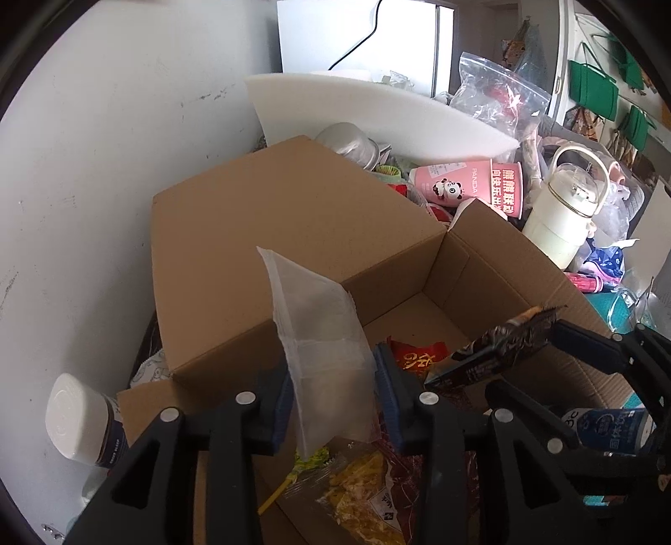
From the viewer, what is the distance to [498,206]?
0.977ft

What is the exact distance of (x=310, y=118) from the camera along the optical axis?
294mm

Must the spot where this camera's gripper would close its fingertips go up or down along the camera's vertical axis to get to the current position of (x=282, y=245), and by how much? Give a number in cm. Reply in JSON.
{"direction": "up", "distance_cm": 6.3}

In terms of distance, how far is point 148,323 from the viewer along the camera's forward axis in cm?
28.0

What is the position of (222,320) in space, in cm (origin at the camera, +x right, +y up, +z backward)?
(-6.8, -2.3, -14.6)

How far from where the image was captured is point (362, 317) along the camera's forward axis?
220 mm

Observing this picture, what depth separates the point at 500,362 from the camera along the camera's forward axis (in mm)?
115

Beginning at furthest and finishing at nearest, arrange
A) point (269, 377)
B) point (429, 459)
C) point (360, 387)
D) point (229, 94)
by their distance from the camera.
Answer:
point (229, 94) → point (360, 387) → point (269, 377) → point (429, 459)

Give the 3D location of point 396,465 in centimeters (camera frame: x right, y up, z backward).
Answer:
(3.8, -11.2, -12.6)

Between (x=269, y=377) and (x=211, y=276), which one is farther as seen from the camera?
(x=211, y=276)

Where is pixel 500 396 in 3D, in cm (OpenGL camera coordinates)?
(7.8, -5.3, -9.5)

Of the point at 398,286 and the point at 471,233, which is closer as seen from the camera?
the point at 471,233

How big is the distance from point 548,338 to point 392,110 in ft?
0.933

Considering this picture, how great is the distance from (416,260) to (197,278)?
0.170 metres

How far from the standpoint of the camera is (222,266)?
0.570ft

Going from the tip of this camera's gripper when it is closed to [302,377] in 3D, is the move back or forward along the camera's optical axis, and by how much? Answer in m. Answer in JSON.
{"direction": "back", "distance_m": 0.043}

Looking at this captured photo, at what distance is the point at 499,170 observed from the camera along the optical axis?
279 millimetres

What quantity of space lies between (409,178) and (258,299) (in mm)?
319

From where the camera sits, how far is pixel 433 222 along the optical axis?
0.667 feet

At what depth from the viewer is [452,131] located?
10.50 inches

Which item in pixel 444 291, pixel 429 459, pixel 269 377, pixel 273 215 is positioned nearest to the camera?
pixel 429 459

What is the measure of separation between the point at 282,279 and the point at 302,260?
72 millimetres

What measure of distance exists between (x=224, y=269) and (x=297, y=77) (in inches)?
7.90

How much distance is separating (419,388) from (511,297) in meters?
0.138

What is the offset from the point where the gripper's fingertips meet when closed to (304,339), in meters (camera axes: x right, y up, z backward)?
(-0.011, 0.013, 0.033)

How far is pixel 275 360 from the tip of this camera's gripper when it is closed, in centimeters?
7.2

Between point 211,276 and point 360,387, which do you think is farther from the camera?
point 211,276
